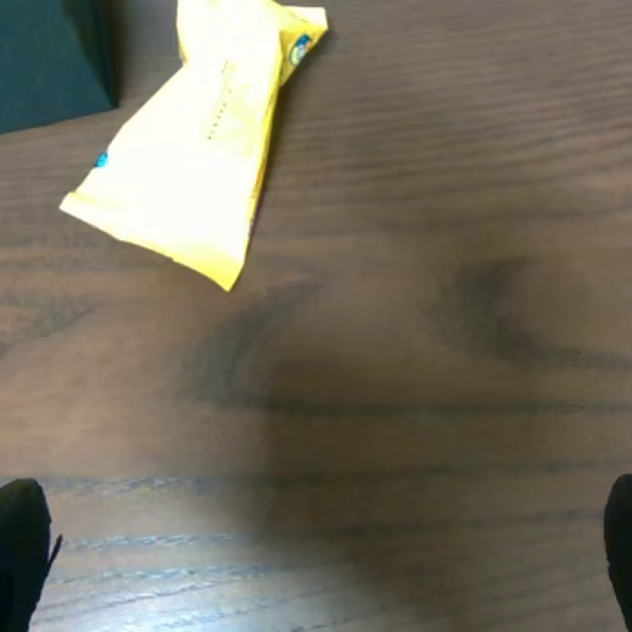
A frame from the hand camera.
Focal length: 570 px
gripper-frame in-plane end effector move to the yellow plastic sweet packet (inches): left 2.1, up 1.0
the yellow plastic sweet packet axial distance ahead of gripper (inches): 5.2
